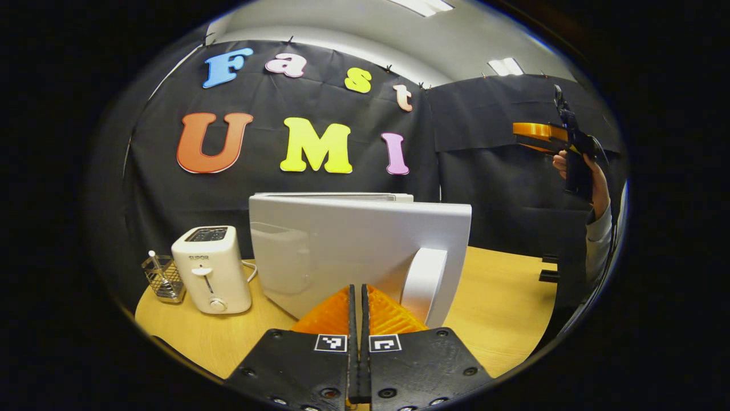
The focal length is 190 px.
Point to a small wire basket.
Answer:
(162, 278)

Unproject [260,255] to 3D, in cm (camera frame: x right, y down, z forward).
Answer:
(-17.2, 8.9, 26.3)

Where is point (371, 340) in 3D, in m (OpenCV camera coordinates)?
(0.004, 0.070, 0.064)

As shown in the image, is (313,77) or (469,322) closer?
(469,322)

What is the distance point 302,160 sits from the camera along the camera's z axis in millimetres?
706

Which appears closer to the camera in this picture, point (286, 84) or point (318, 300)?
point (318, 300)

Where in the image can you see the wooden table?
(502, 308)

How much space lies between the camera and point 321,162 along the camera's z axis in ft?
2.493

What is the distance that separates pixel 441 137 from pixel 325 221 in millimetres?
1290

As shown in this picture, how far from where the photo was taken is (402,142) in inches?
40.30

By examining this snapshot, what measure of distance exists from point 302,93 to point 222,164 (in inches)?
20.57

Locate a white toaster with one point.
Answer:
(211, 269)

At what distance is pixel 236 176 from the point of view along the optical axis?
1.766 feet

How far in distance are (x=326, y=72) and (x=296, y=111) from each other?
376 mm

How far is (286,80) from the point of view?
0.601 m

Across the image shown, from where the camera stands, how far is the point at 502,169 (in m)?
0.859

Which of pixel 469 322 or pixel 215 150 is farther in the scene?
pixel 215 150

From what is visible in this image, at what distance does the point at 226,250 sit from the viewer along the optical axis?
0.730 feet

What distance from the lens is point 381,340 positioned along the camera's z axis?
6.4 centimetres

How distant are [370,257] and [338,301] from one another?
5.3 centimetres
